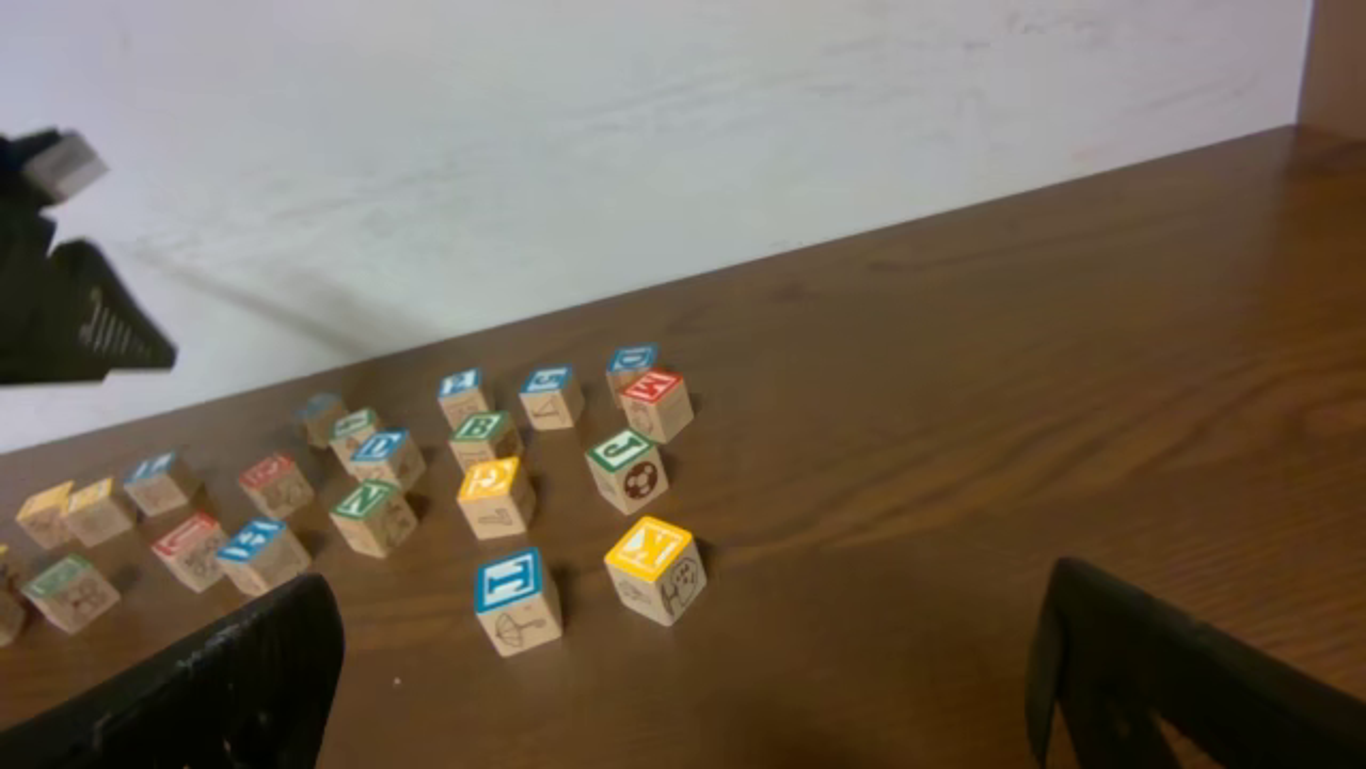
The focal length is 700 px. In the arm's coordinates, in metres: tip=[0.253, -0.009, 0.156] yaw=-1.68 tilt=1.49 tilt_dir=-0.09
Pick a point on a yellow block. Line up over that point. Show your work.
Yellow block: pixel (656, 541)
Spot straight below the gripper: below the image
Offset right in the image ~ -0.042 m
Offset up in the image ~ 0.164 m
Image right, in the arm's axes = (cos(yaw), sin(yaw)) = (cos(-1.68), sin(-1.68)) = (-0.109, -0.994)
Image up, in the arm's axes = (-sin(yaw), cos(yaw)) = (0.994, -0.109)
Move = offset right * image right + offset up * image up = -0.042 * (-0.109, -0.994) + 0.164 * (0.994, -0.109) = (0.168, 0.024) m
Goal = tip + move = (0.253, -0.009) + (0.168, 0.024) = (0.421, 0.015) m
Distance to move = sqrt(0.168**2 + 0.024**2) = 0.170 m
Lined up before moving (within 0.02 m)? 0.170 >= 0.02, so no
